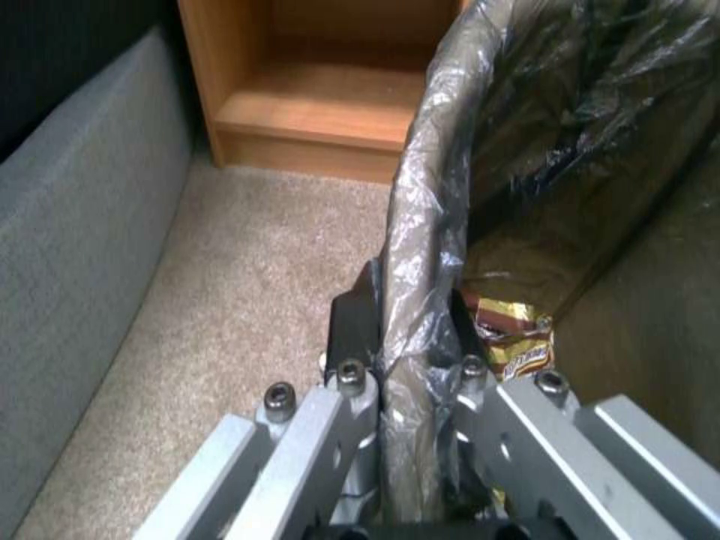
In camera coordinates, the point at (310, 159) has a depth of 61 cm.
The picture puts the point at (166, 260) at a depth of 52 cm.
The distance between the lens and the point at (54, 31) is 34 cm.
